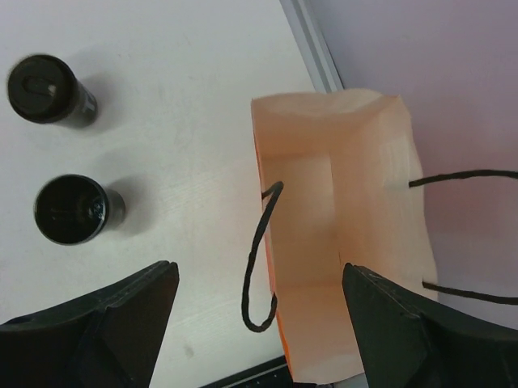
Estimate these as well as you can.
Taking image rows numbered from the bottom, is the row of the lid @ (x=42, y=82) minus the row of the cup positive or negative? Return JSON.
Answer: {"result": "positive"}
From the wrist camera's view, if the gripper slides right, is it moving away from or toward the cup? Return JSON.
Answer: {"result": "away from"}
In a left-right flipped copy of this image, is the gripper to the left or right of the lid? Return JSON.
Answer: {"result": "left"}
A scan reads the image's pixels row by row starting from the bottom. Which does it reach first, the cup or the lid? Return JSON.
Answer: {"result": "the cup"}
